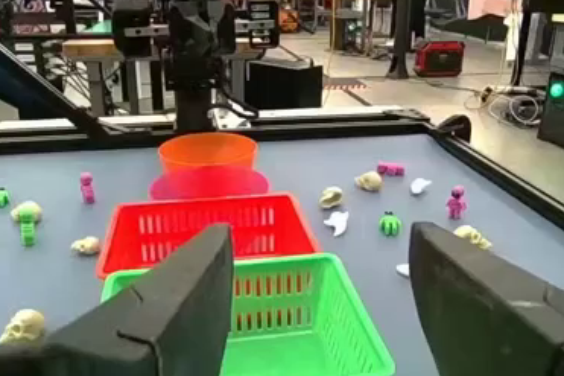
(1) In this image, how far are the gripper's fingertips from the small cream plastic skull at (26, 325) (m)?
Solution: I'd put it at 0.301 meters.
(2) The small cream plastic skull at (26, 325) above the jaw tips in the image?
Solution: No.
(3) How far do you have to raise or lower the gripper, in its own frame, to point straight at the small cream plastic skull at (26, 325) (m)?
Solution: Go 0.160 meters down.
